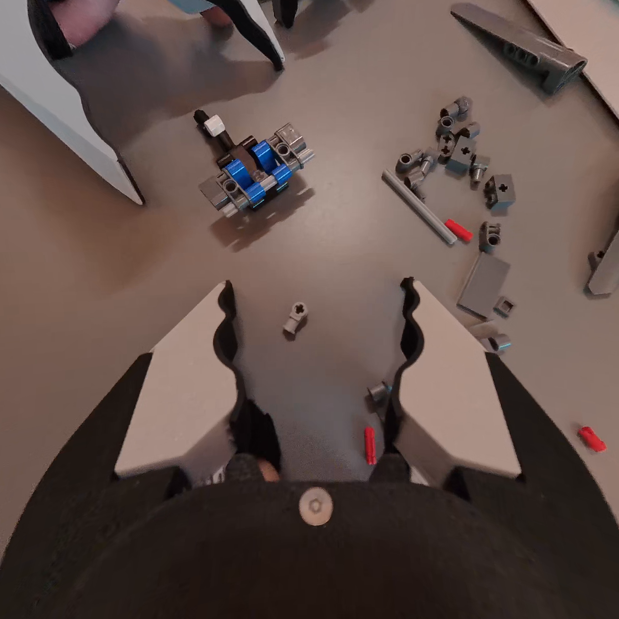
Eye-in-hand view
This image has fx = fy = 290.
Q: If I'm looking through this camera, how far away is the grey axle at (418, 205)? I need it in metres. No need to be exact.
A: About 0.15m
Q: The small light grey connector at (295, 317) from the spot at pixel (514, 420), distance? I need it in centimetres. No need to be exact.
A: About 10cm
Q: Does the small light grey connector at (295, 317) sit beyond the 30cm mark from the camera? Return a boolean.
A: False
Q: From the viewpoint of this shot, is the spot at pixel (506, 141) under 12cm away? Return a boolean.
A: False
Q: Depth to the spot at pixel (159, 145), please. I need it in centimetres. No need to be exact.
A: About 17cm
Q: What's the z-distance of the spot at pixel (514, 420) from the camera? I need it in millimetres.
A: About 67mm
